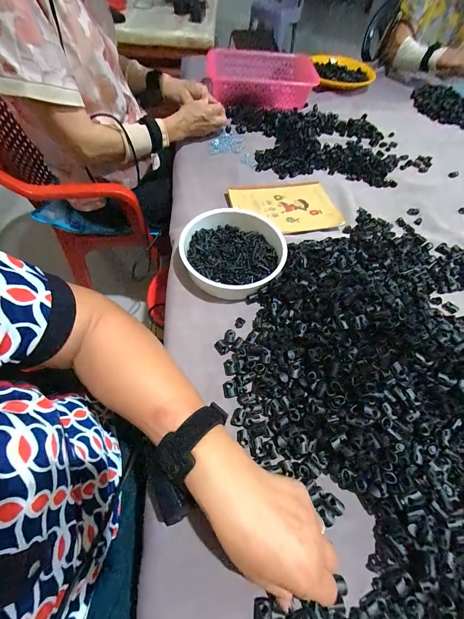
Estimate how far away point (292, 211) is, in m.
0.533
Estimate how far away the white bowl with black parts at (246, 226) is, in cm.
42.7
